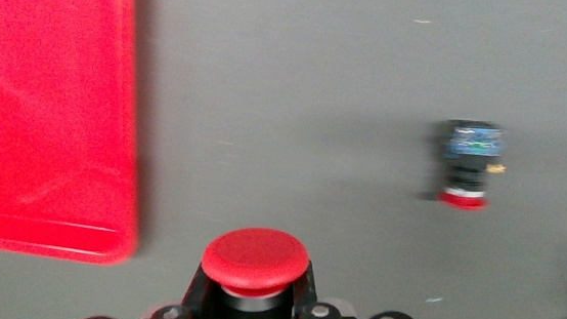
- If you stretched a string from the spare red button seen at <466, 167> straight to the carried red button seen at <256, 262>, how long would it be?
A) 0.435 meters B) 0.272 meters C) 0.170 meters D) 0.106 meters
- B) 0.272 meters
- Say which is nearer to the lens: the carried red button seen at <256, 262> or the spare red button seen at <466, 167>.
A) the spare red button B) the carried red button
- B) the carried red button
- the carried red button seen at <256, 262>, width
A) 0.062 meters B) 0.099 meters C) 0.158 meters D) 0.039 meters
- D) 0.039 meters
